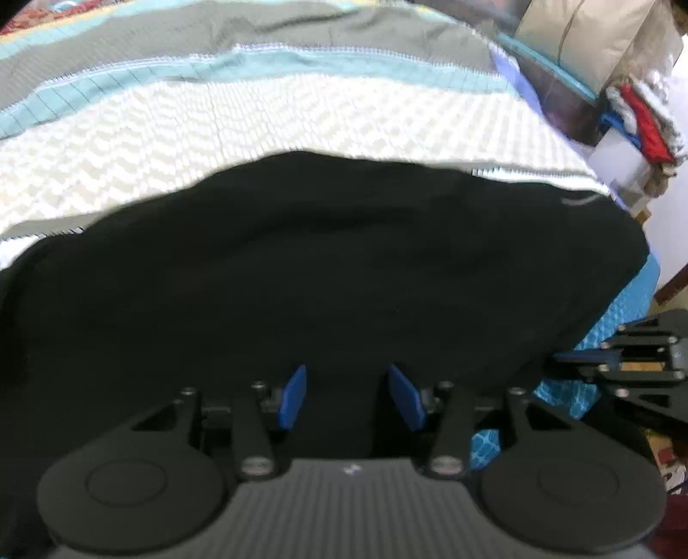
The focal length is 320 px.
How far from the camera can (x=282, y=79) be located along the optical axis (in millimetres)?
385

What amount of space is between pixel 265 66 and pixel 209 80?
9.4cm

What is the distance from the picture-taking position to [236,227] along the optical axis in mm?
186

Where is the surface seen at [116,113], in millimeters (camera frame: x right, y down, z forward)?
(-295, -226, 269)

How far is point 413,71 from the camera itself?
1.636ft

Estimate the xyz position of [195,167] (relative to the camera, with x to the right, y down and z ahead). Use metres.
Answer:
(-0.141, -0.114, 0.248)

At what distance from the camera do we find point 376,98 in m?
0.390

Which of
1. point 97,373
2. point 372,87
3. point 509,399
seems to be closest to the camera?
point 509,399

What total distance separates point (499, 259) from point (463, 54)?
624mm

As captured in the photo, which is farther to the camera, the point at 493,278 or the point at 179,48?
the point at 179,48

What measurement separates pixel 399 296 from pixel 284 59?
45.8 centimetres

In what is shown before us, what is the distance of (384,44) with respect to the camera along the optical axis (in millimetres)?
482

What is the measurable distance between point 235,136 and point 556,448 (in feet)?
1.133

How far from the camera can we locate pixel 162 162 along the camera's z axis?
0.243 meters

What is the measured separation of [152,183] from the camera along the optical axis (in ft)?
0.742

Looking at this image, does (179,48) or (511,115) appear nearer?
(179,48)

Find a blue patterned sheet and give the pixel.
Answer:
[619, 318]

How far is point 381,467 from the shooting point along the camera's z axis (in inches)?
2.37

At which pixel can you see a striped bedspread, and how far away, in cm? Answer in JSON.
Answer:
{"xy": [257, 115], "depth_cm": 31.4}
